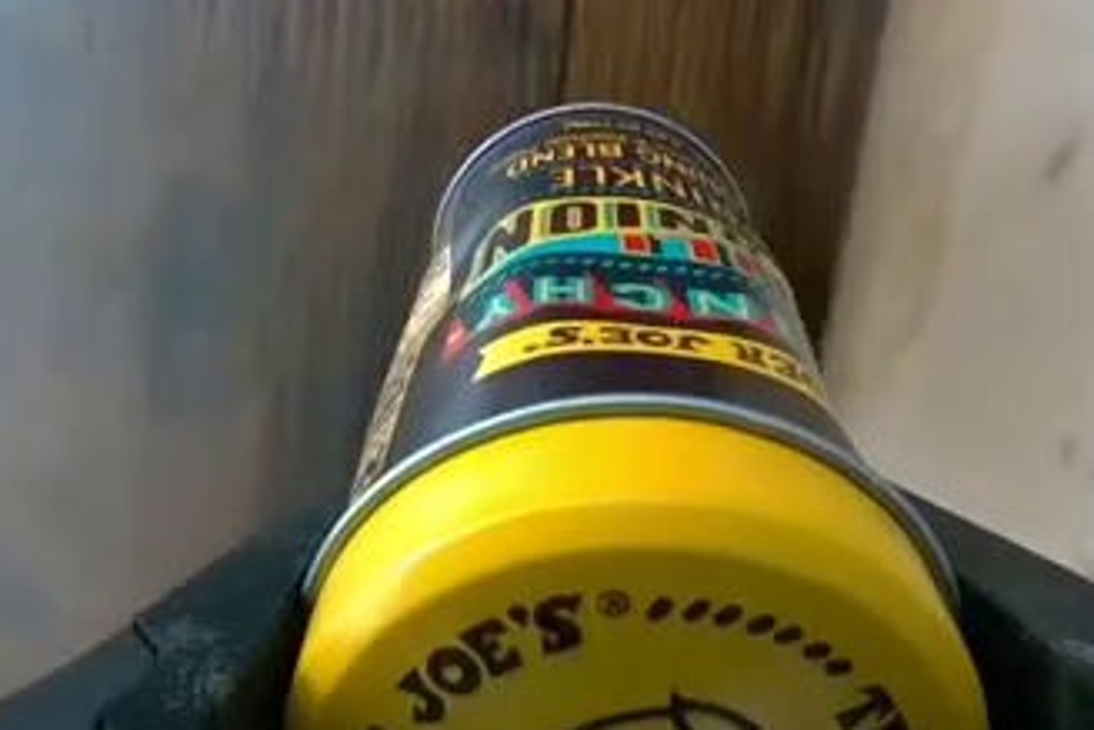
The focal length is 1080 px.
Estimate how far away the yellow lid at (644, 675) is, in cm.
6.9
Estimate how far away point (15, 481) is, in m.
0.227
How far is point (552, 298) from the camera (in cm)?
8.8
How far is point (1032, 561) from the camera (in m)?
0.084
